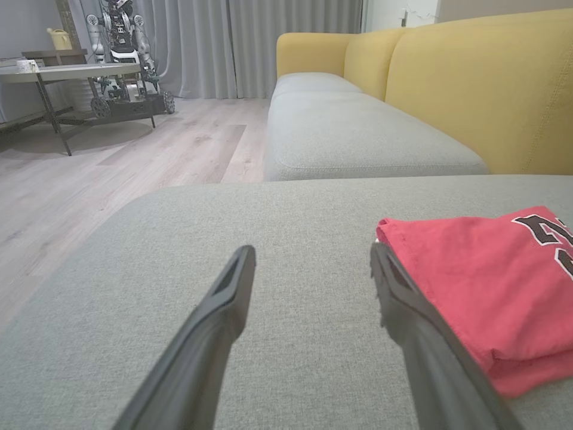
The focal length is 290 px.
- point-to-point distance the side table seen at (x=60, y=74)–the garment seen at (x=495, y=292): 2176mm.
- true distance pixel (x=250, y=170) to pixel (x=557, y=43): 1250mm.
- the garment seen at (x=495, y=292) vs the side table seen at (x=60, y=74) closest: The garment.
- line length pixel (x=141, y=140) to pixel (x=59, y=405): 2157mm.
